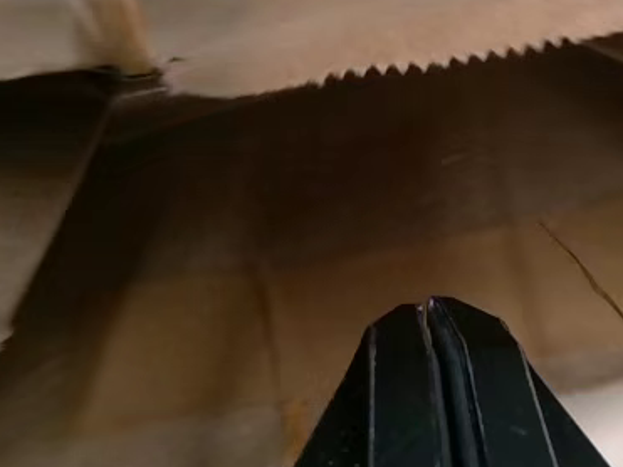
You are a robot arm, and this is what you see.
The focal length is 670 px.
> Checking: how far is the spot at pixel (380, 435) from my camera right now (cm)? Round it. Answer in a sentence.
The z-distance from the camera to the spot at pixel (380, 435) is 6 cm.
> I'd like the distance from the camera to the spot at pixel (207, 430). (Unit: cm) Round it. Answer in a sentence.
The distance from the camera to the spot at pixel (207, 430) comes out to 11 cm.
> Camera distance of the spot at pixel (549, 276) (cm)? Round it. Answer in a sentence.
The camera depth at the spot at pixel (549, 276) is 12 cm.
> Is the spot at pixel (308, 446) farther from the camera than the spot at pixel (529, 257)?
No.
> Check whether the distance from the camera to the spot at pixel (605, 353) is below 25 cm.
Yes.
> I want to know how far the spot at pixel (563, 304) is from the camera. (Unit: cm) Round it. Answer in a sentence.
Judging by eye, the spot at pixel (563, 304) is 12 cm from the camera.
